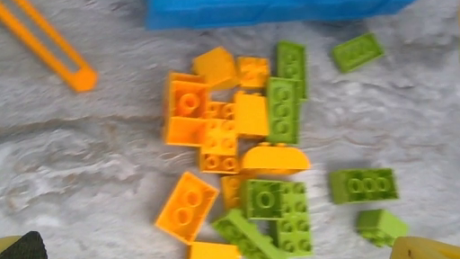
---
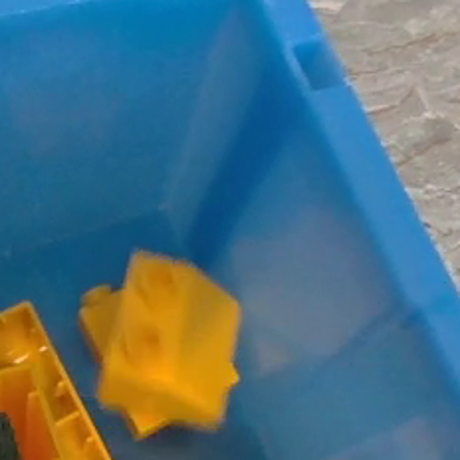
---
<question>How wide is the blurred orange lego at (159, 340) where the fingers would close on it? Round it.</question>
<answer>4cm.</answer>
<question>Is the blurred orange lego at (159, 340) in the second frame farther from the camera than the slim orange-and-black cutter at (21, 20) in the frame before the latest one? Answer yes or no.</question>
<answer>No.</answer>
